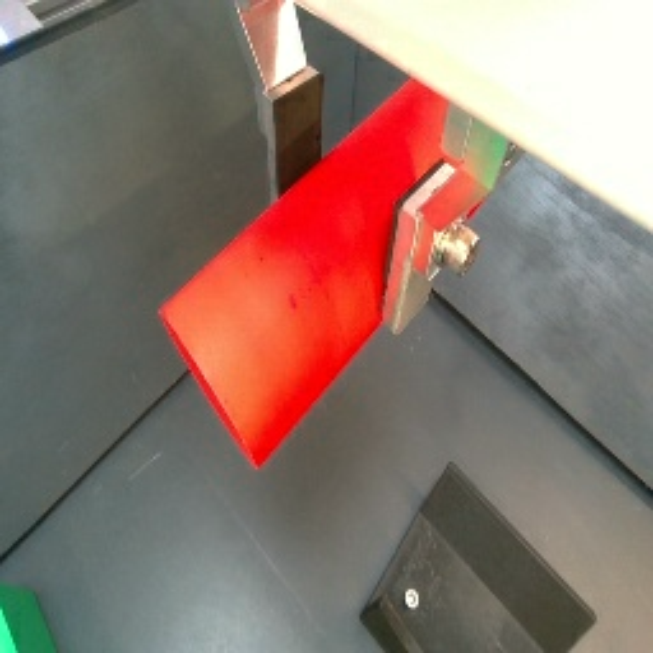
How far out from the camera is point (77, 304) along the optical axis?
300 mm

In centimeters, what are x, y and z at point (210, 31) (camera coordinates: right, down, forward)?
(-9.3, -19.2, 34.0)

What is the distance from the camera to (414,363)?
384 mm

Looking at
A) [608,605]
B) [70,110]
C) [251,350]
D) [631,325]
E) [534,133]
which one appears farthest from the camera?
[631,325]

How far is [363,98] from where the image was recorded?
1.419 feet

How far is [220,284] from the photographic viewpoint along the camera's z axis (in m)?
0.125

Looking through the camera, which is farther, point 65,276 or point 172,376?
point 172,376

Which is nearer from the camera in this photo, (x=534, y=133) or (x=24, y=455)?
(x=534, y=133)

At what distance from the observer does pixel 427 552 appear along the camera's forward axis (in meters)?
0.308

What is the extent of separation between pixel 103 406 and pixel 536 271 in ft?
1.274

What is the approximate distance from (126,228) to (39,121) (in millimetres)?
76

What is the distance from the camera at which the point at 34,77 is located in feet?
0.897

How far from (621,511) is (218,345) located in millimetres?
382

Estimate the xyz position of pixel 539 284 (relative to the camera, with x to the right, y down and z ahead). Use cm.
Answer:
(20.5, -3.1, 36.9)

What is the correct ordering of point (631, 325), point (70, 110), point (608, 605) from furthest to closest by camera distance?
1. point (631, 325)
2. point (608, 605)
3. point (70, 110)

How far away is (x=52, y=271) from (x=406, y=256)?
27.7 cm

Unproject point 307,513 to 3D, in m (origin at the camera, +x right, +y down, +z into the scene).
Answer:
(-0.009, 0.111, 0.320)

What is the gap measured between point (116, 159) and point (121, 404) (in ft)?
0.478

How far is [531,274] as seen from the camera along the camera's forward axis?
0.371 meters

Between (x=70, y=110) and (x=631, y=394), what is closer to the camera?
(x=70, y=110)

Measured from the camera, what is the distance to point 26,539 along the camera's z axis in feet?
0.974

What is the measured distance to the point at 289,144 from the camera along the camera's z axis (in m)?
0.147

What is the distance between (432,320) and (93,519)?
32.8 centimetres
